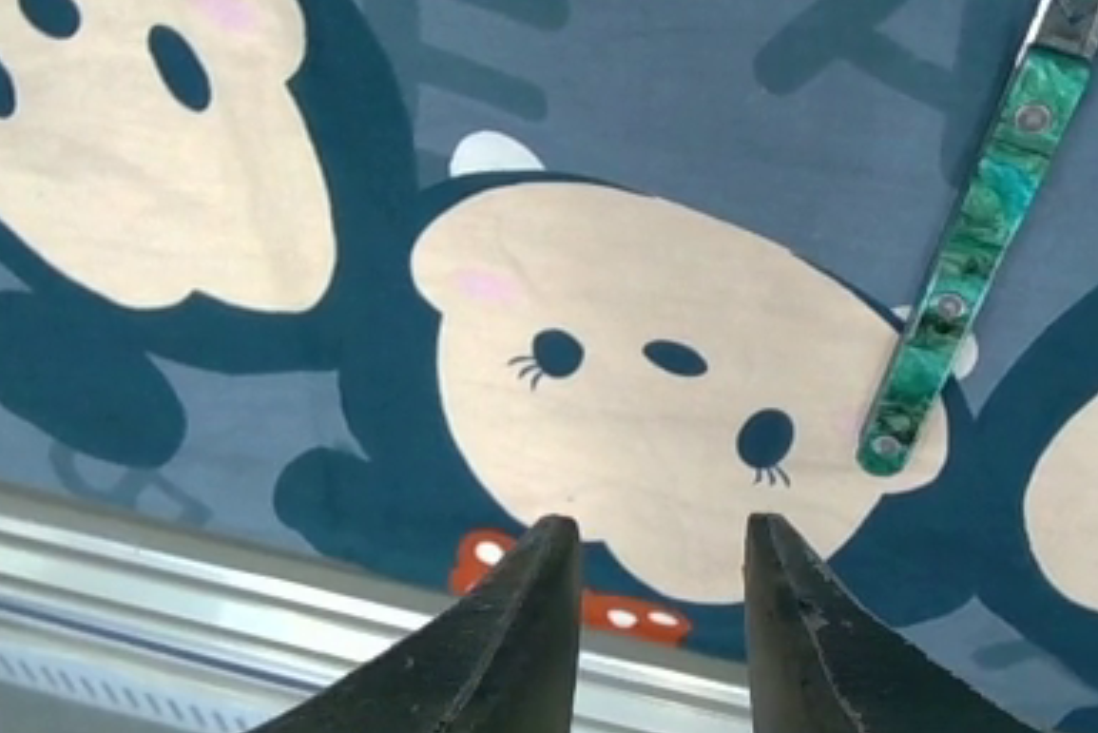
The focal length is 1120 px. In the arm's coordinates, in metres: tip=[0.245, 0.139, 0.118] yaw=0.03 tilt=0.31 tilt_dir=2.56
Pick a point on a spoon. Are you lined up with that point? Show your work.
Spoon: pixel (1002, 212)
Going straight down, the gripper lands at: (796, 162)
Error right in the image ≈ 0.041 m
Error up in the image ≈ -0.003 m
Image right, in the arm's axes = (cos(yaw), sin(yaw)) = (cos(0.03), sin(0.03)) = (1.000, 0.030)
Image up, in the arm's axes = (-sin(yaw), cos(yaw)) = (-0.030, 1.000)
Move = error right · image right + error up · image up = 0.041 · (1.000, 0.030) + (-0.003) · (-0.030, 1.000) = (0.041, -0.002) m
Goal = tip + move = (0.245, 0.139) + (0.041, -0.002) = (0.286, 0.137) m
Distance to move = √(0.041² + (-0.002)²) = 0.041 m
Lined up (within 0.02 m)? 0.041 ≥ 0.02, so no
